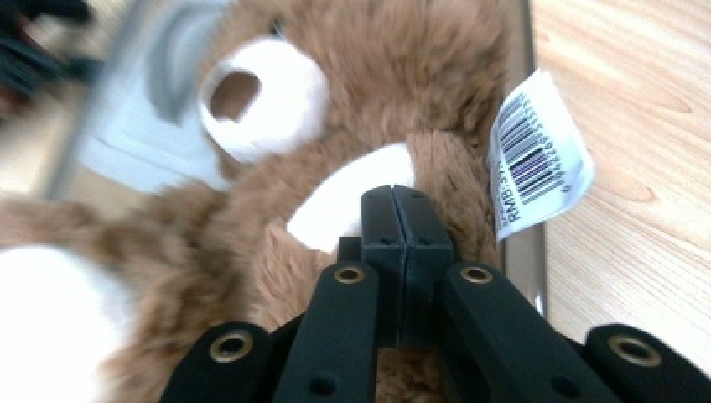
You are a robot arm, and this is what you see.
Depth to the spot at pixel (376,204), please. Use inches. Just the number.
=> 4.5
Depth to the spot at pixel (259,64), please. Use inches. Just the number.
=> 6.4
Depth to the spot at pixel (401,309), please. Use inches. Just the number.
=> 3.4
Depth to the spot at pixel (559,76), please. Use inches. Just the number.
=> 9.8
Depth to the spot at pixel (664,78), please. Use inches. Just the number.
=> 9.2
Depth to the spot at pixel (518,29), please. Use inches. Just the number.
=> 10.5
